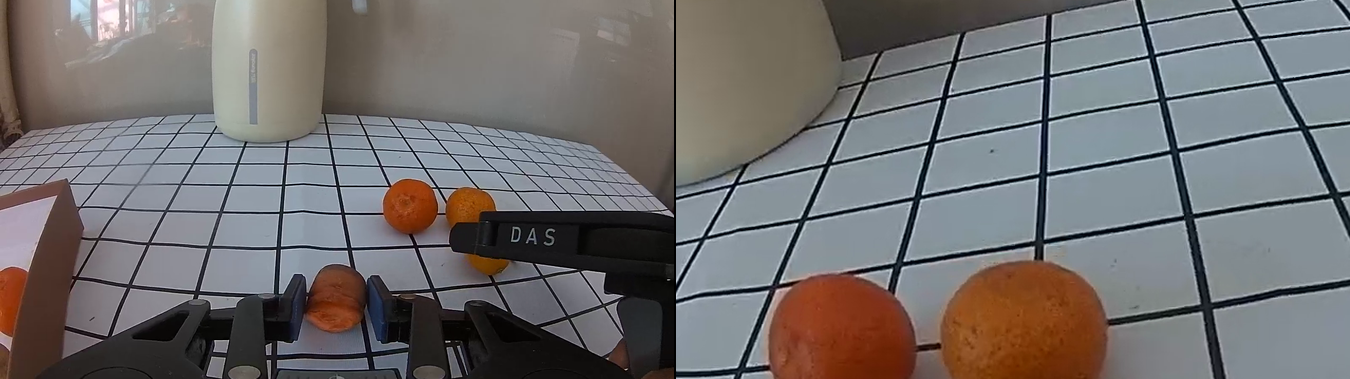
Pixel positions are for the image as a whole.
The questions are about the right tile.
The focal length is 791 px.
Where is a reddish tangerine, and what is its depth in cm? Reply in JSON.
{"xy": [842, 344], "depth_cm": 18.5}
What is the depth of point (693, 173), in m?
0.337
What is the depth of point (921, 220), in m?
0.272
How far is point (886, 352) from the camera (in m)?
0.189
